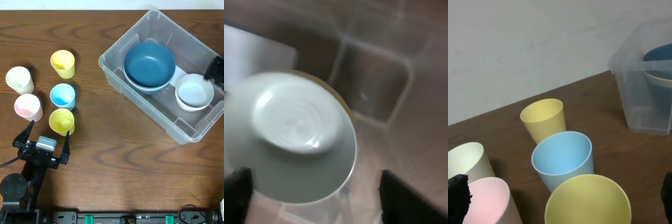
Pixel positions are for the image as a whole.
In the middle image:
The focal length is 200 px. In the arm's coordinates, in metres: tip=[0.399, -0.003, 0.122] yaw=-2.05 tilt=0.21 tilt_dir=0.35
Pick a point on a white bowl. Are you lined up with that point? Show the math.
White bowl: pixel (287, 134)
Spot straight below the gripper: (330, 117)
Error right in the image ≈ -0.046 m
Error up in the image ≈ -0.023 m
Image right, in the arm's axes = (cos(yaw), sin(yaw)) = (cos(-2.05), sin(-2.05)) = (-0.461, -0.887)
Image up, in the arm's axes = (-sin(yaw), cos(yaw)) = (0.887, -0.461)
Move = error right × image right + error up × image up = -0.046 × (-0.461, -0.887) + (-0.023) × (0.887, -0.461) = (0.001, 0.051) m
Target = tip + move = (0.399, -0.003) + (0.001, 0.051) = (0.400, 0.048) m
Length of the move = √(0.001² + 0.051²) = 0.051 m
Lined up (within 0.02 m)? 0.051 ≥ 0.02, so no
